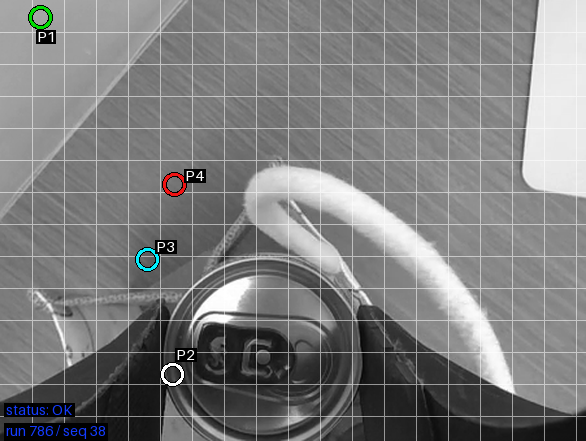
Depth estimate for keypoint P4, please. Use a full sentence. In camera coordinates, keypoint P4 has a depth of 37.5cm.
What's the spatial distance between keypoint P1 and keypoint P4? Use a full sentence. Measured in 3D, the distance from keypoint P1 to keypoint P4 is 13.3cm.
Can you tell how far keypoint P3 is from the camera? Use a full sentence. In camera coordinates, keypoint P3 has a depth of 36.5cm.
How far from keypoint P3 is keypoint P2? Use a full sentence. The 3D distance between keypoint P2 and keypoint P3 comes to 25.0cm.
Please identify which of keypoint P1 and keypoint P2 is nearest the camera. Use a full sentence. Measured from the camera, the closer of keypoint P1 and keypoint P2 is keypoint P2.
